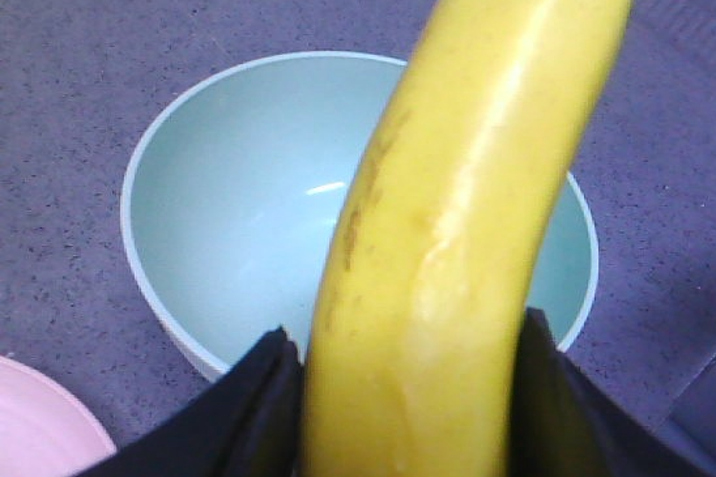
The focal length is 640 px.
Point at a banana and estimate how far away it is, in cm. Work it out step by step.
Pixel: (468, 157)
Opposite edges: (334, 234), (529, 279)
Span in pixels = sqrt((529 - 334)^2 + (279 - 234)^2) = 200 px
True span: about 3.5 cm
Depth = focal length * true span / span in pixels = 640 * 3.5 / 200 = 11.2 cm
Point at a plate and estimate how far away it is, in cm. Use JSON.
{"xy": [54, 438], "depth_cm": 26.4}
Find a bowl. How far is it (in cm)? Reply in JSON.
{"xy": [239, 174], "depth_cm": 32.8}
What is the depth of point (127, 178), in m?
0.249
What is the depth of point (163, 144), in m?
0.271
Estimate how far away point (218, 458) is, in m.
0.079
